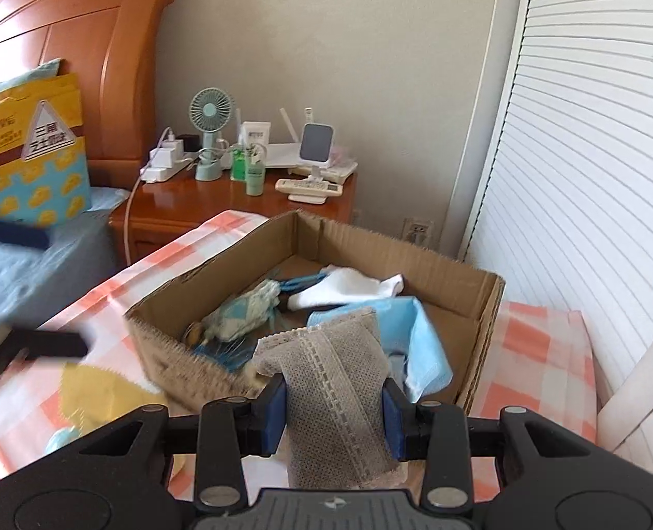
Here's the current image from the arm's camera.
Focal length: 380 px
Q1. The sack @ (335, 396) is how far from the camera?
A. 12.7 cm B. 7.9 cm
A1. A.

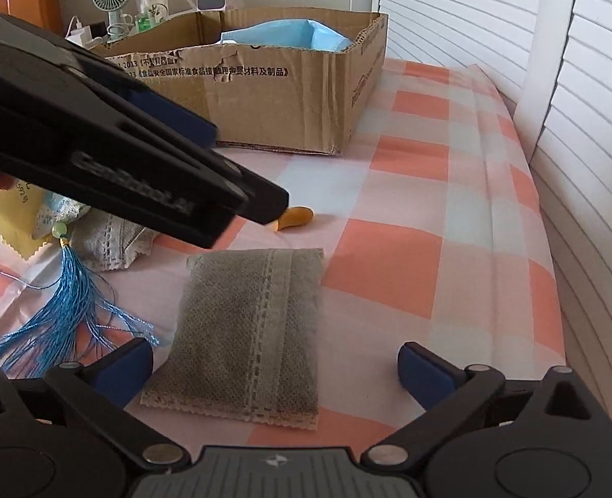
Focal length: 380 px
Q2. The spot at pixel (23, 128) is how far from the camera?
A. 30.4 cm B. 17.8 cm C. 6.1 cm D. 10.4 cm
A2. C.

